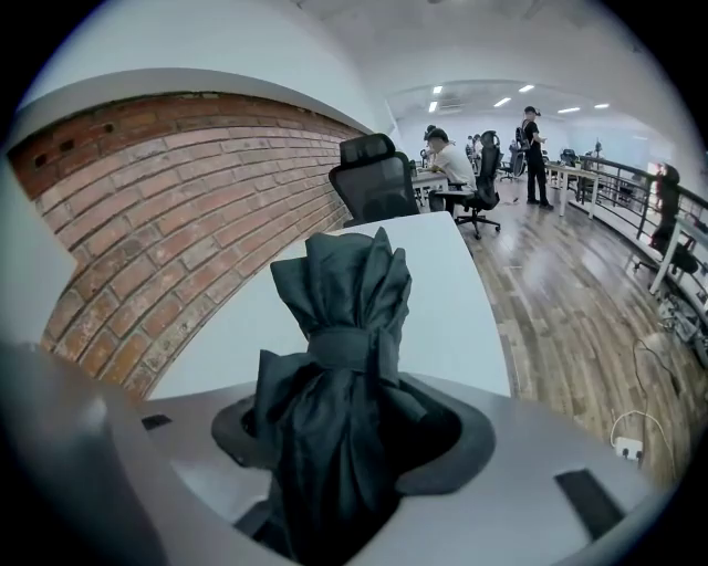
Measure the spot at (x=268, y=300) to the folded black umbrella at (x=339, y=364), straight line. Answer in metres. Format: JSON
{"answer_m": 0.339}
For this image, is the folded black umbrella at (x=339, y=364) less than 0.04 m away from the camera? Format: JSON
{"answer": false}
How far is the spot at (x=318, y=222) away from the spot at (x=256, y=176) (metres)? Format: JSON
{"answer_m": 0.395}
